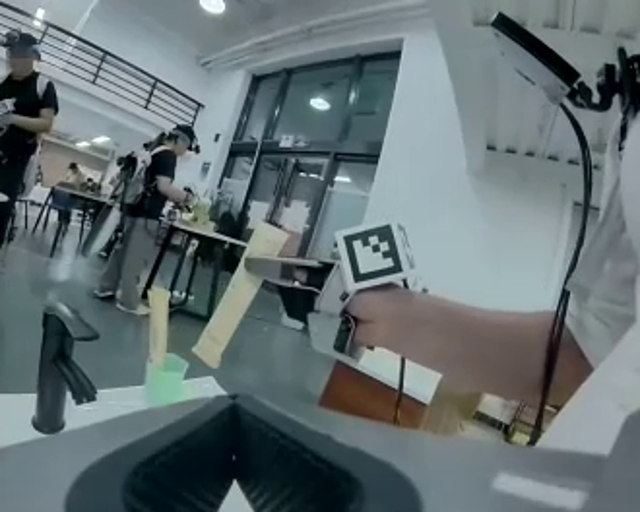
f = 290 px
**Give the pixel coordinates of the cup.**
(x=171, y=383)

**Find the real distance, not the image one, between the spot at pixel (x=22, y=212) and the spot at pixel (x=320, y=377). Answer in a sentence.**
The distance from the spot at pixel (x=22, y=212) to the spot at pixel (x=320, y=377) is 4.41 metres.

